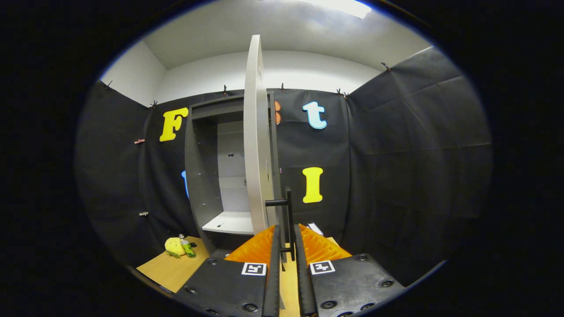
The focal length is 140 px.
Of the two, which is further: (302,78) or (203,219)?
(302,78)

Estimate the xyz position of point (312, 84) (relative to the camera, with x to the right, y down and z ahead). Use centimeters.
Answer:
(21.8, -76.3, 101.5)

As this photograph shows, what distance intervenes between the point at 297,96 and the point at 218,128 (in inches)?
24.49

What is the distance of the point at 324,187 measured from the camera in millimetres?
925

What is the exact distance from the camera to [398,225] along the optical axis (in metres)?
0.54

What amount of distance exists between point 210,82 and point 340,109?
1.09 metres

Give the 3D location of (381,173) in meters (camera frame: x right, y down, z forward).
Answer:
(0.563, 0.060, 0.716)

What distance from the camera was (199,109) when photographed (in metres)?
0.48

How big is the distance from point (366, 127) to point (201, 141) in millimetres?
977

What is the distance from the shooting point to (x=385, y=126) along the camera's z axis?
2.209 ft

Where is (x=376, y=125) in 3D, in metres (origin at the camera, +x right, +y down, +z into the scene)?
(0.562, -0.274, 0.737)

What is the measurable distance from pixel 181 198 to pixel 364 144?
4.282 ft

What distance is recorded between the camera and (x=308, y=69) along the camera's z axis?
1.02 m

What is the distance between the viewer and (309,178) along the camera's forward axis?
0.92 meters

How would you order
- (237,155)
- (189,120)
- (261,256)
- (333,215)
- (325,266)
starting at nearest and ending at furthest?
(325,266)
(261,256)
(189,120)
(237,155)
(333,215)

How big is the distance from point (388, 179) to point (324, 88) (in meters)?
0.94

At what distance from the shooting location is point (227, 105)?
481mm

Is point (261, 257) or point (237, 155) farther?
point (237, 155)

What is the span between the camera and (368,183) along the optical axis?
820 millimetres

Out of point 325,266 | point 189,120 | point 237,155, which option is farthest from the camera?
point 237,155

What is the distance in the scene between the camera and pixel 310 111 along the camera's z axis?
0.96m

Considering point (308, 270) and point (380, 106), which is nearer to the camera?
point (308, 270)

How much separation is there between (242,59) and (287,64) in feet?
1.40
